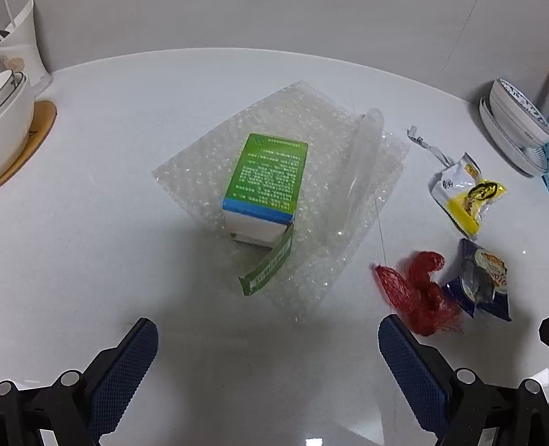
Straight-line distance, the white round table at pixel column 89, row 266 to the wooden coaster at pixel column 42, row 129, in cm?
That's roughly 24.8 centimetres.
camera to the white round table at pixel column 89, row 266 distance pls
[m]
That's 0.197 metres.
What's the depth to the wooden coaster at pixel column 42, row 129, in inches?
I'd say 10.6 inches.
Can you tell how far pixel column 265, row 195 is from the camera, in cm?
Looks like 18.2 centimetres.
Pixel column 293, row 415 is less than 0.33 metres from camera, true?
Yep
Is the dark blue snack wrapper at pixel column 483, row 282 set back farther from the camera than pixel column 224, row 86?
Nope
